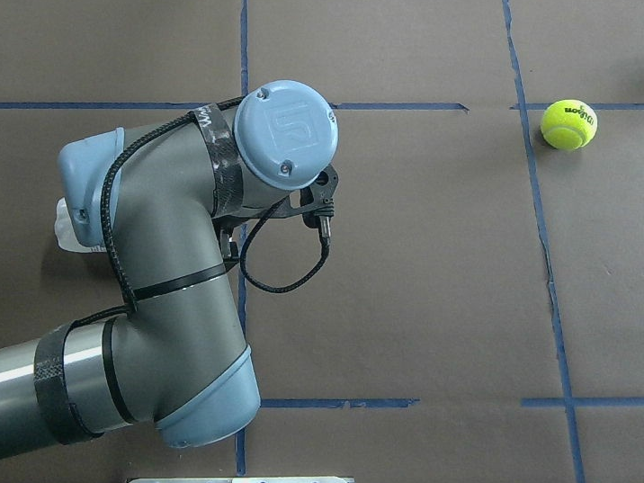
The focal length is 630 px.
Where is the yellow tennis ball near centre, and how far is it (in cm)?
(569, 125), 82.5 cm
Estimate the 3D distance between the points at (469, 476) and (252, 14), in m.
0.681
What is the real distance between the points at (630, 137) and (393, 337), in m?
0.452
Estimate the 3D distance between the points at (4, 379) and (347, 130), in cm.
58.8
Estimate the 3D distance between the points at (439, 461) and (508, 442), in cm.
8.6
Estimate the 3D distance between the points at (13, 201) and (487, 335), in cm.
63.9
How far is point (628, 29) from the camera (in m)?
0.944
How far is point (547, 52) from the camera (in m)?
0.932
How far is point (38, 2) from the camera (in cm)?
95.5
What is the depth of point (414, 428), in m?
0.746
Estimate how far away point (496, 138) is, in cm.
88.8
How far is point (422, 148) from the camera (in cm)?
88.2
